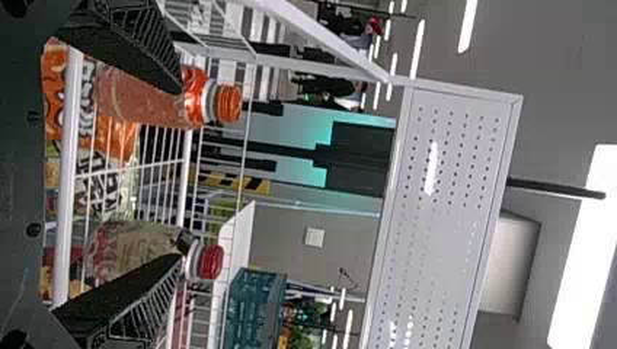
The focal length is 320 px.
Is the distance from the camera to the red-capped bottle seen at x=136, y=246 greater than the distance to the surface at x=328, y=277?
Options: Yes | No

No

I'd like the distance from the camera to the surface at x=248, y=156.
Options: 483 centimeters | 334 centimeters | 231 centimeters

231 centimeters

checking depth order, the orange-capped bottle seen at x=138, y=99 or the surface at x=488, y=205 nearer the camera?
Options: the orange-capped bottle seen at x=138, y=99 | the surface at x=488, y=205

the orange-capped bottle seen at x=138, y=99

If I'm looking through this camera, how far away is the surface at x=306, y=173?
Options: 397 centimeters | 699 centimeters | 225 centimeters

225 centimeters

How far is the surface at x=69, y=185 from me, looking through this camera?
Options: 9 centimeters | 27 centimeters | 16 centimeters

27 centimeters

How long would a straight line from the orange-capped bottle seen at x=138, y=99 to the red-capped bottle seen at x=136, y=246 be?
Options: 32 centimeters | 70 centimeters | 15 centimeters

15 centimeters

Need depth of the surface at x=358, y=202 from the camera.
Options: 224 centimeters | 363 centimeters | 955 centimeters | 589 centimeters

224 centimeters

what is distance of the surface at x=524, y=153 to the camera
Options: 255 centimeters | 163 centimeters | 67 centimeters | 104 centimeters

255 centimeters

